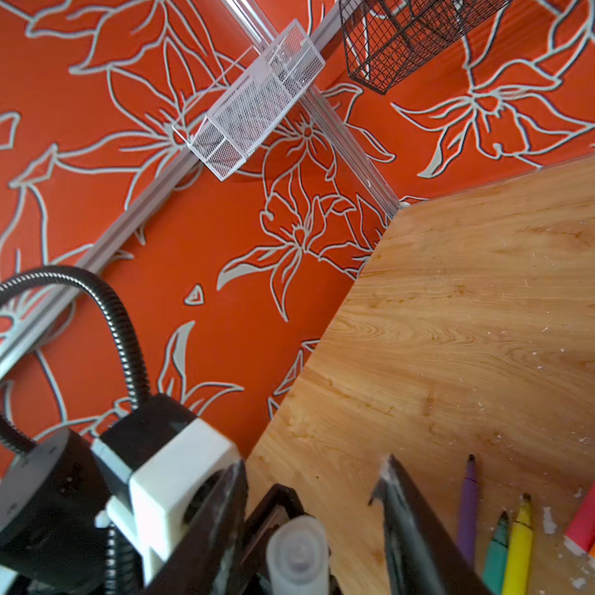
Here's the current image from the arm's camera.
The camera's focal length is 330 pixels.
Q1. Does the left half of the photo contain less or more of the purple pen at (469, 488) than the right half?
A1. less

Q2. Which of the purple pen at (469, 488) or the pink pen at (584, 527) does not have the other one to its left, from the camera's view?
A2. the purple pen

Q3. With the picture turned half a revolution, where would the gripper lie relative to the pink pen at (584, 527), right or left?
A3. right

